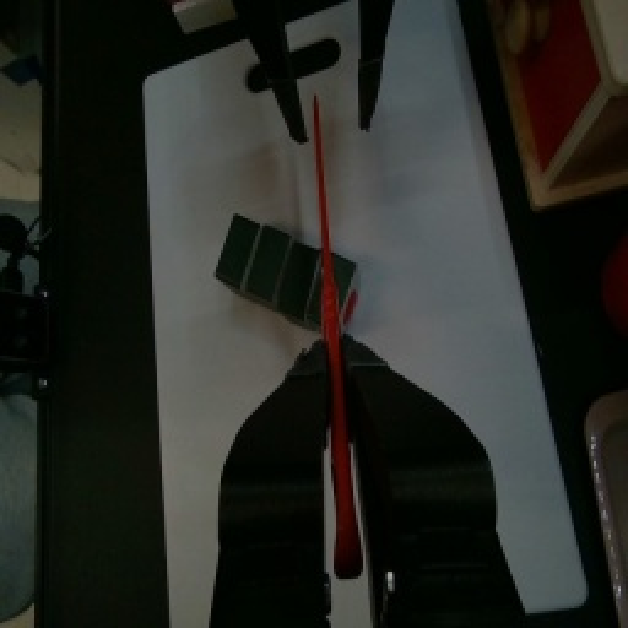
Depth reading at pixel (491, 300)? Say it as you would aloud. twenty-seven centimetres
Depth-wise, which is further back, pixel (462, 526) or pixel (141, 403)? pixel (141, 403)
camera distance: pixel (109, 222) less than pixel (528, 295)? no
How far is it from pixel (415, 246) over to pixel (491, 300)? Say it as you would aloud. six centimetres
